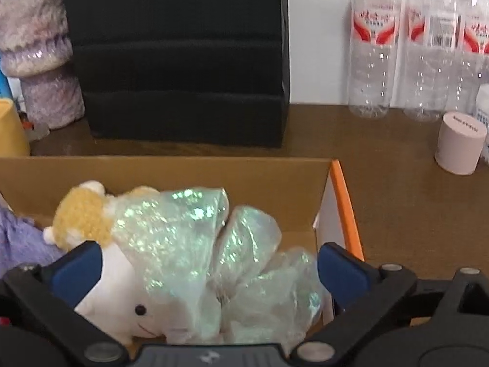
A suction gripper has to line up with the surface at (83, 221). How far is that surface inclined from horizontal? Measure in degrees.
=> 31 degrees
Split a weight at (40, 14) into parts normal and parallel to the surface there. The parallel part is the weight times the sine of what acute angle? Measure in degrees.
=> 88 degrees
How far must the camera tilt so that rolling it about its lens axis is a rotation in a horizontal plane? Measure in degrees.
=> 52 degrees
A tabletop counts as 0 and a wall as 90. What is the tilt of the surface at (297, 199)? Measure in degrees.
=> 87 degrees
